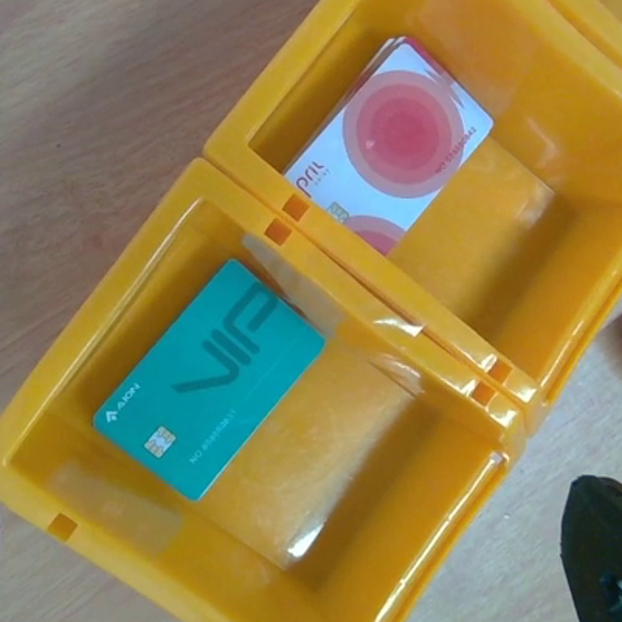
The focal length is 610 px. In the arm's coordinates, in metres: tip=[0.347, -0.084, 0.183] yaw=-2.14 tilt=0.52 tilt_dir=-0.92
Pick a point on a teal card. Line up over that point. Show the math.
Teal card: at (225, 363)
Spot straight below the gripper: (206, 388)
Error right in the image ≈ 0.008 m
Error up in the image ≈ 0.010 m
Image right, in the arm's axes = (cos(yaw), sin(yaw)) = (cos(-2.14), sin(-2.14)) = (-0.539, -0.842)
Image up, in the arm's axes = (-sin(yaw), cos(yaw)) = (0.842, -0.539)
Move = error right * image right + error up * image up = 0.008 * (-0.539, -0.842) + 0.010 * (0.842, -0.539) = (0.004, -0.012) m
Target = tip + move = (0.347, -0.084) + (0.004, -0.012) = (0.351, -0.096) m
Distance to move = sqrt(0.004^2 + (-0.012)^2) = 0.013 m
Already lined up (within 0.02 m)? 0.013 < 0.02, so yes
